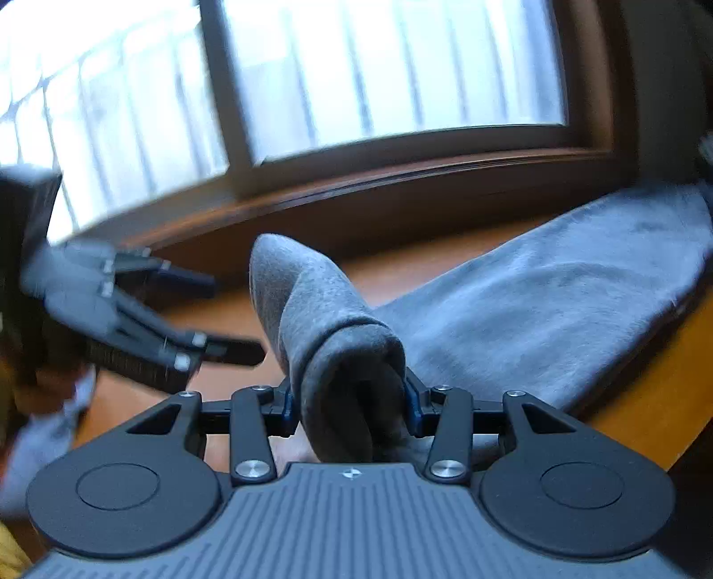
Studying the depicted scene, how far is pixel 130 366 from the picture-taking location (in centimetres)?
12.8

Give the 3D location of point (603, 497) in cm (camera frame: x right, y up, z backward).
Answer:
(4.7, -3.7, -4.3)

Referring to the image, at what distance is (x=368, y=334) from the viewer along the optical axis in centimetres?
10.0

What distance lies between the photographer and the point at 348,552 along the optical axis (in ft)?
0.134

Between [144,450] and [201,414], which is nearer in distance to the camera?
[144,450]

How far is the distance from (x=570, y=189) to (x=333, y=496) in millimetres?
554

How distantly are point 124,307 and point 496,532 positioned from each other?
7.22 inches

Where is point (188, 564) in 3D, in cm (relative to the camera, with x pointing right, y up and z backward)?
(-2.6, -3.9, -3.3)

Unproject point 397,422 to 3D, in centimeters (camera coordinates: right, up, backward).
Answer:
(1.2, -4.1, -11.3)

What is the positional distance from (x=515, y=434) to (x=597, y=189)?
0.575 meters

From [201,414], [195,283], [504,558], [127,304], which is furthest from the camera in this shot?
[195,283]

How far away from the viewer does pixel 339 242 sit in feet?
1.274

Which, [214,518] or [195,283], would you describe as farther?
[195,283]

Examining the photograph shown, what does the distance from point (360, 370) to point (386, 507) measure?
5.3cm

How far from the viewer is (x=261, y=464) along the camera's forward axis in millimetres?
61

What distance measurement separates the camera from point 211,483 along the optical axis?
0.053 m

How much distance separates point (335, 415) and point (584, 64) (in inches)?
31.56

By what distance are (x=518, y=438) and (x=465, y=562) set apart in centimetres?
3.7

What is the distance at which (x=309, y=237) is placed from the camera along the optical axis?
0.378 metres

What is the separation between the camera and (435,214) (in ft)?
1.309

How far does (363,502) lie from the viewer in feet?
0.171

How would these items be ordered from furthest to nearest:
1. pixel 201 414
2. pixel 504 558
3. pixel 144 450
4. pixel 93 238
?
pixel 93 238 → pixel 201 414 → pixel 144 450 → pixel 504 558

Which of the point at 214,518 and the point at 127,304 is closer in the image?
the point at 214,518
